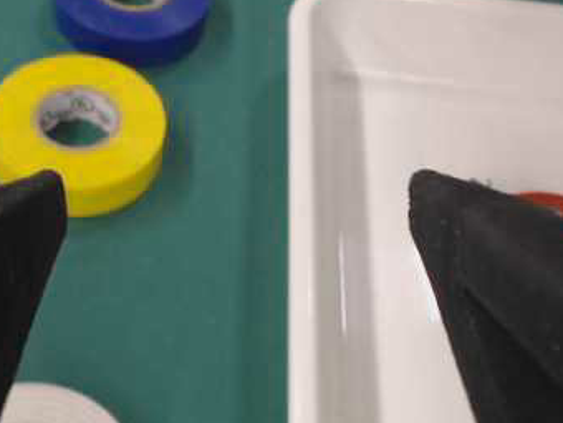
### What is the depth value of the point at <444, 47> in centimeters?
49.5 cm.

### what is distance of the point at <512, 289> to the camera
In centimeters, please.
11.4 cm.

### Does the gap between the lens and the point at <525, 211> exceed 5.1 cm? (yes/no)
Yes.

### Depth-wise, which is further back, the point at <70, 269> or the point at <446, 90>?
The point at <446, 90>.

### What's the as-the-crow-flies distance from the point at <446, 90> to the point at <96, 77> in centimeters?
16.5 cm.

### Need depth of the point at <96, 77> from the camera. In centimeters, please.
44.8 cm.

